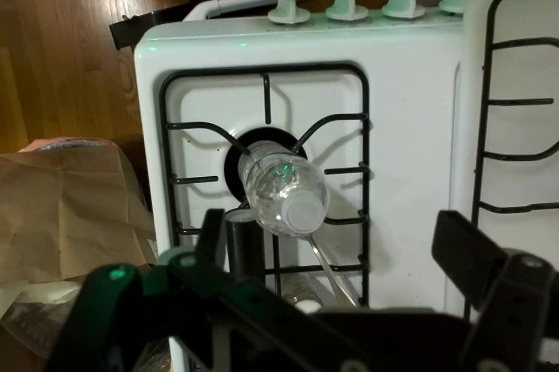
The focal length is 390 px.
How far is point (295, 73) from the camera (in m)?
0.440
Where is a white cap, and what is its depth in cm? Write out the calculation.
Pixel: (303, 214)
Edges: (287, 196), (318, 227)
Span in the image = √((318 − 287)² + (227 − 196)²) = 44 px
Real span ≈ 2.9 cm
Depth = focal length × real span ÷ span in the image = 390 × 2.9 ÷ 44 = 25.7 cm
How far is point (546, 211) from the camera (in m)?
0.465
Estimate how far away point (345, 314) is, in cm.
9.6
